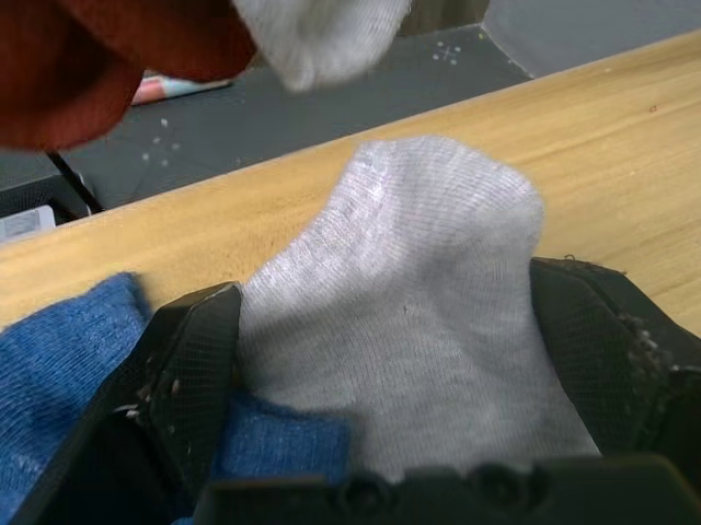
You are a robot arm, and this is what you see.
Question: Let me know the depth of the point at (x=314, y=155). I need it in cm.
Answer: It's 14.0 cm away.

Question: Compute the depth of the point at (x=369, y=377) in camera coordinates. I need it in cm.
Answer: 9.8 cm or so.

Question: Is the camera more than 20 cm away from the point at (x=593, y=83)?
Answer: no

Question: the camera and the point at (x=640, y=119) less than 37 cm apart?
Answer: yes

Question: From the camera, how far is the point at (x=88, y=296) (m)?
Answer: 0.103 m, roughly.

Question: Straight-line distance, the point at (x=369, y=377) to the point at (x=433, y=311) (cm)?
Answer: Somewhere around 2.1 cm.

